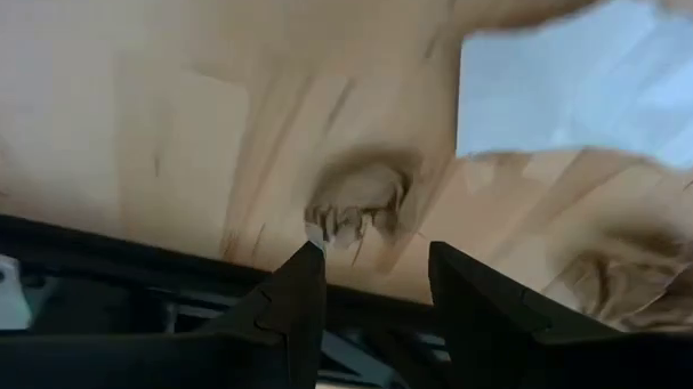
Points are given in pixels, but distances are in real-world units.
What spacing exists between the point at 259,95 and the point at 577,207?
15.0cm

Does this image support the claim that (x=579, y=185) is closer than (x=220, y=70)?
No

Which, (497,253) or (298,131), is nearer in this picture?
(298,131)

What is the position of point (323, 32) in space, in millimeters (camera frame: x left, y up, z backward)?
(7, 53, -121)

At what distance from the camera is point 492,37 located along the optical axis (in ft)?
0.40

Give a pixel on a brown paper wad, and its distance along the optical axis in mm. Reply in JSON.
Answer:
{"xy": [362, 200], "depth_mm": 160}

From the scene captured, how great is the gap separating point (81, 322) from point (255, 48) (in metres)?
0.12

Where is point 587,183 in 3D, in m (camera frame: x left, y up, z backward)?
(-0.107, 0.005, -0.162)

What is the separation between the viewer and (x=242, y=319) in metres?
0.06

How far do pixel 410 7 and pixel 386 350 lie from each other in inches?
6.32

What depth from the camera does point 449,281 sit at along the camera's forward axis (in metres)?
0.09

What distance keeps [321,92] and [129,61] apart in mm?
67

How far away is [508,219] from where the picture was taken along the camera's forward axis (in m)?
0.18

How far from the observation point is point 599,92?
13.3cm

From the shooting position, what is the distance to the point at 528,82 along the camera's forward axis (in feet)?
0.43

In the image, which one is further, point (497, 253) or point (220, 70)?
point (497, 253)

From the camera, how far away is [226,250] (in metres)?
0.19

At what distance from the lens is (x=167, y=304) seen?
18.2cm
